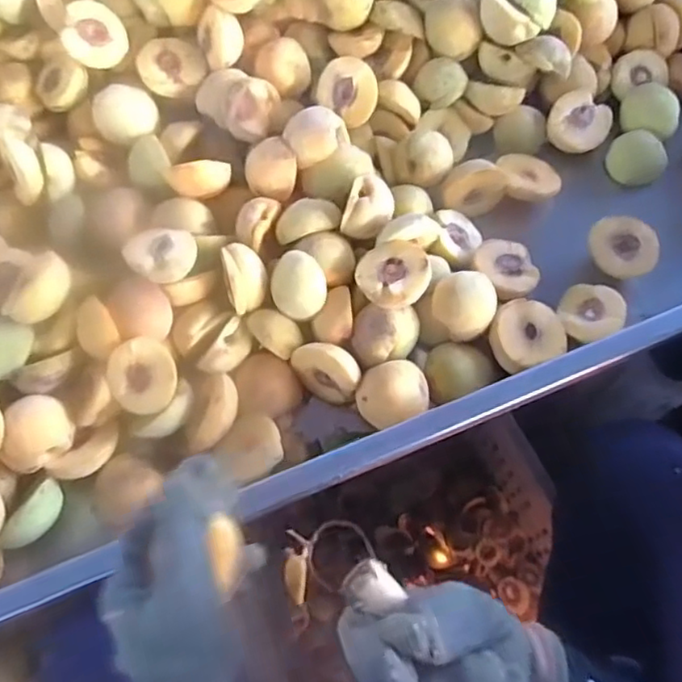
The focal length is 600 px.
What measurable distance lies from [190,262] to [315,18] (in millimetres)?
303

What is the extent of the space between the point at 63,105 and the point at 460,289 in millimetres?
432

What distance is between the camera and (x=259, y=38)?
62.2cm

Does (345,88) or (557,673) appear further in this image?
(345,88)

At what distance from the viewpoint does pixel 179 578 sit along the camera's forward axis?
0.323m

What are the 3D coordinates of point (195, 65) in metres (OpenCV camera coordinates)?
(-0.145, -0.279, 0.609)

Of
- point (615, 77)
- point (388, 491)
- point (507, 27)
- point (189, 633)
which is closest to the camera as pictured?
point (189, 633)

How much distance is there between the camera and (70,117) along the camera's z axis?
0.624m

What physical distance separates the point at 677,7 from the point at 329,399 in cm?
59.8

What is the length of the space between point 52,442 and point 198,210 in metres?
0.233

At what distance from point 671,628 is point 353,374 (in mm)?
298

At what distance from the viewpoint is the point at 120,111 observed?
59.7cm

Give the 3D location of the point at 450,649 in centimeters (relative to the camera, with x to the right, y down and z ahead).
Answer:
(5.2, 14.3, 28.4)

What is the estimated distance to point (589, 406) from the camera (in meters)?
0.764

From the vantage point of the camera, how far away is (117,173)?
2.040 ft

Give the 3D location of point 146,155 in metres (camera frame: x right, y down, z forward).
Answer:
(-0.186, -0.179, 0.584)

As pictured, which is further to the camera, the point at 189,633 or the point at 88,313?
the point at 88,313

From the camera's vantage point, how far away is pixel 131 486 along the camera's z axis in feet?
1.608

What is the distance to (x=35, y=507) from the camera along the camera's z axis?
1.553ft

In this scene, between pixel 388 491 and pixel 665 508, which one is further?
pixel 388 491

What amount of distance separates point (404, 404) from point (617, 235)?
264mm

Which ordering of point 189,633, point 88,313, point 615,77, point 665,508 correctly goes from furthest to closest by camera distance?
point 615,77 > point 88,313 > point 665,508 > point 189,633

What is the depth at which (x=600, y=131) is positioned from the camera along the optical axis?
24.84 inches
